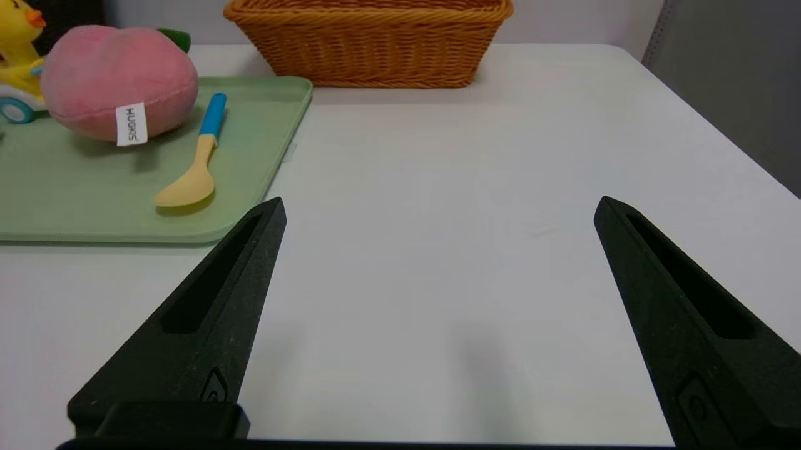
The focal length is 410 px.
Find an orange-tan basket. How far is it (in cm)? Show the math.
Location: (370, 46)
Edges: (253, 44), (490, 44)
Span in pixels = 490 - 253 = 237 px
True span ≈ 24.5 cm
Depth = focal length × true span / span in pixels = 410 × 24.5 / 237 = 42.4 cm
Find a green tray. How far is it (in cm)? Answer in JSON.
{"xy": [74, 207], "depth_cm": 29.8}
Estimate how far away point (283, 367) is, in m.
0.201
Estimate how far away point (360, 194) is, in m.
0.310
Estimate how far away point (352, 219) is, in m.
0.286
